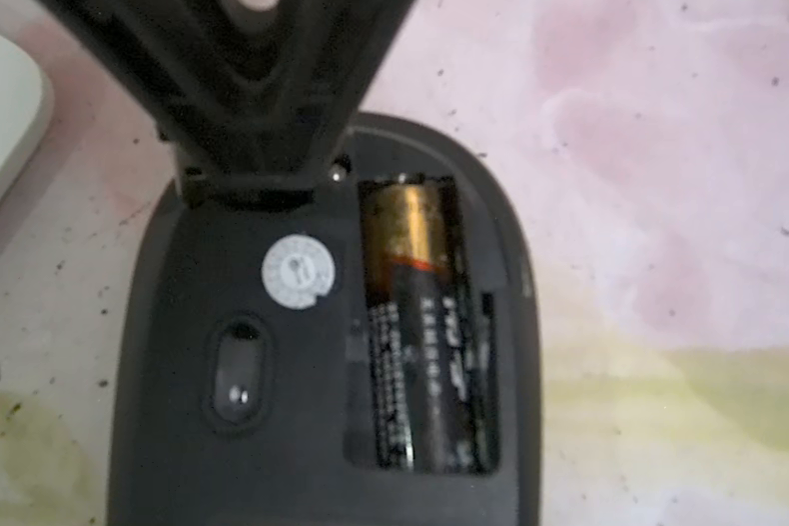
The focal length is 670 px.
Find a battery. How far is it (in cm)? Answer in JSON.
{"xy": [417, 282], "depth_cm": 9.5}
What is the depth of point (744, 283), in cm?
11.8
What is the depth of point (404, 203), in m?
0.099
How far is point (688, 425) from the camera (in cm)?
11.4
